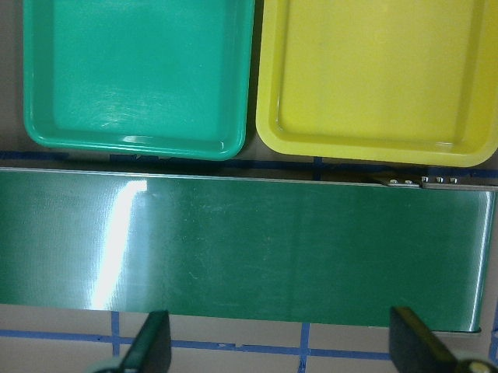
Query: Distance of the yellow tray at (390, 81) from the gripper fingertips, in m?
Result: 0.335 m
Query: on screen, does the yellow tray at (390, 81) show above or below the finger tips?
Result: above
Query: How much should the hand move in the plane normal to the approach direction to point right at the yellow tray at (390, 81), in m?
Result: 0.144 m to the right, then 0.148 m up
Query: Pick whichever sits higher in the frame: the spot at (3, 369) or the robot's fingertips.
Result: the robot's fingertips
